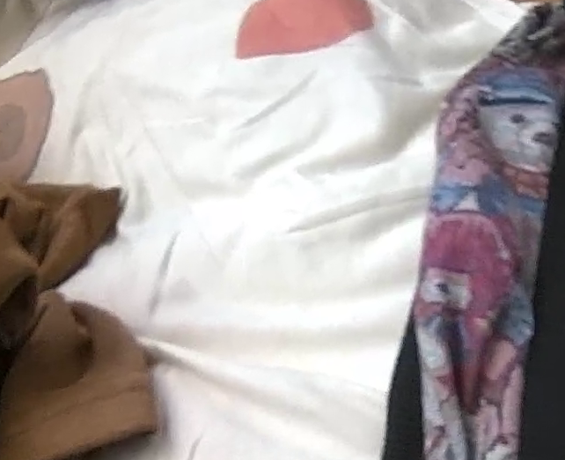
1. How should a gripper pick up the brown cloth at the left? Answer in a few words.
Pinch a raised fold and lift gently.
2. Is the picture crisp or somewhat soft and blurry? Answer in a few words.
Somewhat soft and blurry.
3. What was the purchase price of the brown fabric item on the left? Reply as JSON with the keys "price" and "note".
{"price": null, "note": "The photo can't show what it cost."}
4. Which is more close to camera, the cream bedcover seen at 250,173 or the teddy-bear patterned side panel seen at 486,206? Tell me briefly.
the teddy-bear patterned side panel
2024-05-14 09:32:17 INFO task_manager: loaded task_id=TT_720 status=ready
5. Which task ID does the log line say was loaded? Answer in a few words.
TT_720
